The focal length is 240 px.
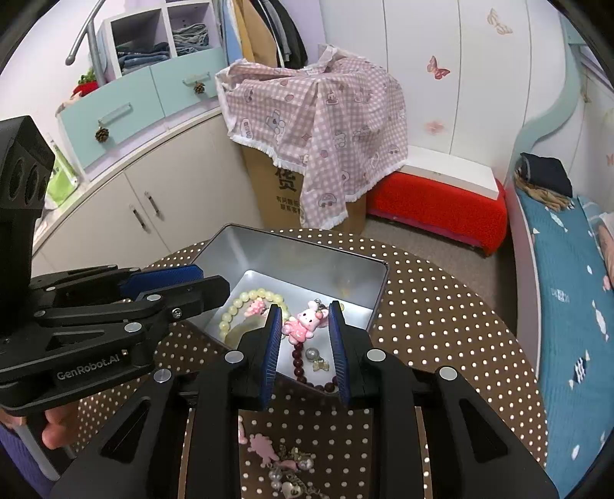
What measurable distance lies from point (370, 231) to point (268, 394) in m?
1.30

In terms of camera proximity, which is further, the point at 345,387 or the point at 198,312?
the point at 198,312

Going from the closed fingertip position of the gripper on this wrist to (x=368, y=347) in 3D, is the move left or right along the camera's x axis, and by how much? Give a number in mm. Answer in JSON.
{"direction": "right", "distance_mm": 25}

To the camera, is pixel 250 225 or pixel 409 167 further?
pixel 250 225

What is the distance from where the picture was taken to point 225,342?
195 mm

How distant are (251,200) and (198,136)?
0.45 metres

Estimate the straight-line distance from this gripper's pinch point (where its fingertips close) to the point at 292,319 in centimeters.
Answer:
7.4

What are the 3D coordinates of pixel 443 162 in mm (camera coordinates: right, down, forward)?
(734, -485, 1015)

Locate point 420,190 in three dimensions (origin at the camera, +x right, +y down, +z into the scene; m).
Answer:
(0.573, -0.314, 1.021)

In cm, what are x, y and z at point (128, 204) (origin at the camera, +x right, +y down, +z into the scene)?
(-57.5, -17.0, 61.8)

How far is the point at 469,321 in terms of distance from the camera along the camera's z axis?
0.17 metres

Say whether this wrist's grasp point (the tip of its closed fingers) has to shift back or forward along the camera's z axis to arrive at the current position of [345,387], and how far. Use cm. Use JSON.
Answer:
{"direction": "back", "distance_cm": 5.8}

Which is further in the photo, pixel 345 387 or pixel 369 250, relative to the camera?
pixel 369 250

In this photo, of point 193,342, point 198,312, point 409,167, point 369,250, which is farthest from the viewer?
point 409,167

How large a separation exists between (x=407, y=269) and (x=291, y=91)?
664mm

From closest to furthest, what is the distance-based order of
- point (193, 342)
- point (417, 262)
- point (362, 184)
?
point (193, 342) < point (417, 262) < point (362, 184)

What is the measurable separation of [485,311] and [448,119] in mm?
1280

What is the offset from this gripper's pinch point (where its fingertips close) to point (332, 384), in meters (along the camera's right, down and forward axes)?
(0.022, 0.060, 0.028)

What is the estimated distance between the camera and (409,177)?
102.0cm

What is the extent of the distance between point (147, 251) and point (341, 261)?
820 millimetres

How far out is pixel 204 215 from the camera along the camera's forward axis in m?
0.93

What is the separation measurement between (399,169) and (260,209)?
2.397 feet

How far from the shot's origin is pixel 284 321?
201 millimetres

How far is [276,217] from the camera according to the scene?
1.16 metres

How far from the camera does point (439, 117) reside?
0.98m

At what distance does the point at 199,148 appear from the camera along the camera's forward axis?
786 millimetres

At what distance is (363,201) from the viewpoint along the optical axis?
1.18 m
